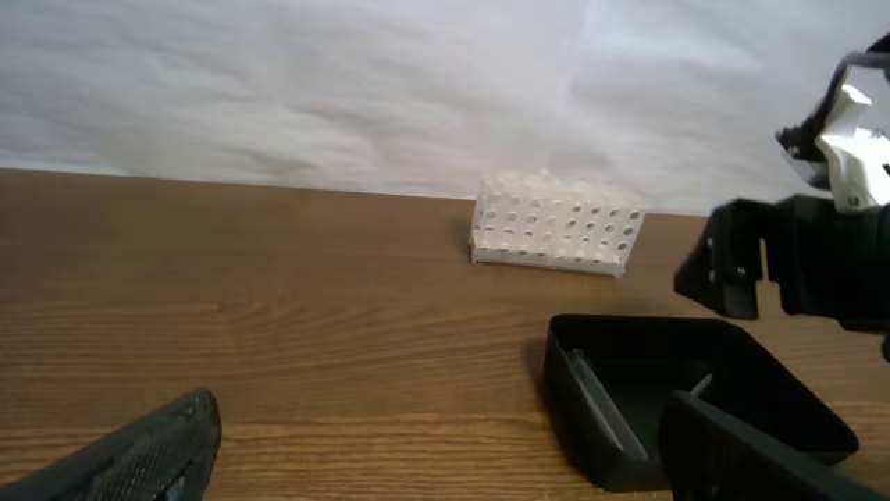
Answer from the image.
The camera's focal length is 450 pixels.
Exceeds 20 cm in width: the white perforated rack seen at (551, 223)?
No
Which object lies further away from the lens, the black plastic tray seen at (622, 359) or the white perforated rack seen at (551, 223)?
The white perforated rack
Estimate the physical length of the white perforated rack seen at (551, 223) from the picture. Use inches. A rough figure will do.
About 7 in
